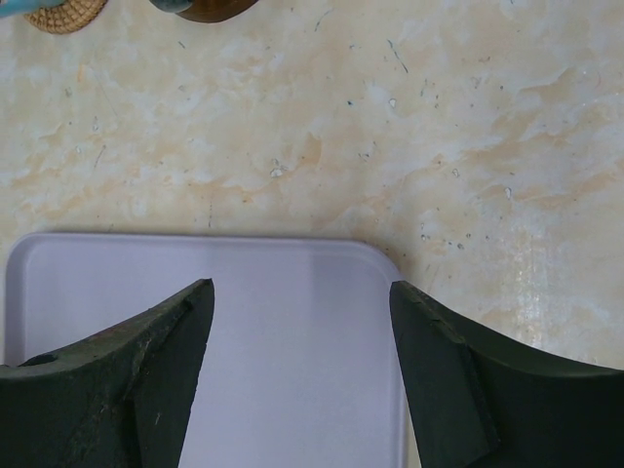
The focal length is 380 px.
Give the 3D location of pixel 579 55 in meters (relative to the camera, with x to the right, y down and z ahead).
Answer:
(0.144, -0.098, 0.202)

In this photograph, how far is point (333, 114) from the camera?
0.784 feet

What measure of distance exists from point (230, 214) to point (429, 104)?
14.3cm

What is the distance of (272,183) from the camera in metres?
0.250

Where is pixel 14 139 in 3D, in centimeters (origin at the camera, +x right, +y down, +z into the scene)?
(-24.6, -8.0, 31.2)

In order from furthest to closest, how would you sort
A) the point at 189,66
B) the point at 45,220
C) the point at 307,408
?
the point at 45,220, the point at 189,66, the point at 307,408

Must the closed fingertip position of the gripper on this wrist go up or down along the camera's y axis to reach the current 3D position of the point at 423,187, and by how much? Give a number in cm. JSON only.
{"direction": "up", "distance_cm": 4.9}

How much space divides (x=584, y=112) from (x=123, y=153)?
0.297 metres

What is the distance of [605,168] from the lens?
199 millimetres

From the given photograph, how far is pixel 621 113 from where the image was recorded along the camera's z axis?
19.7 cm

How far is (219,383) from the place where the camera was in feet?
0.843

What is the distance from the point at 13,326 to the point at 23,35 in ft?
0.777

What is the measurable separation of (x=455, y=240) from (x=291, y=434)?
0.159 metres

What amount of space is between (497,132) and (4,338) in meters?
0.400

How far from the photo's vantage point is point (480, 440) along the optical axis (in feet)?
0.247

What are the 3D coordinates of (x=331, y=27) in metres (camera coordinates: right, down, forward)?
(0.013, -0.132, 0.240)

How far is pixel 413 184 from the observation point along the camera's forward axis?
22.6 cm

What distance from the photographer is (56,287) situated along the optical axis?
29.6cm

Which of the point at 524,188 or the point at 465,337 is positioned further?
the point at 524,188

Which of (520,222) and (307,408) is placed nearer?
(520,222)

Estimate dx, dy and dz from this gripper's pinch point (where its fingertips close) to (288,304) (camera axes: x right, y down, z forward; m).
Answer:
(-0.011, 0.023, 0.095)

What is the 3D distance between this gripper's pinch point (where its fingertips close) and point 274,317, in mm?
104

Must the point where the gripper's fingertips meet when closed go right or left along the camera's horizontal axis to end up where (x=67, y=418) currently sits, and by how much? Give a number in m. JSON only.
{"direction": "left", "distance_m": 0.034}

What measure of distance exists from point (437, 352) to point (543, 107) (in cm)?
17.5

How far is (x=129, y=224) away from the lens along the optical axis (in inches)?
11.05

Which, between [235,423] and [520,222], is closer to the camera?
[520,222]

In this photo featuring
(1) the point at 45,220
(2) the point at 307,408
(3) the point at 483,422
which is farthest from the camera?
(1) the point at 45,220
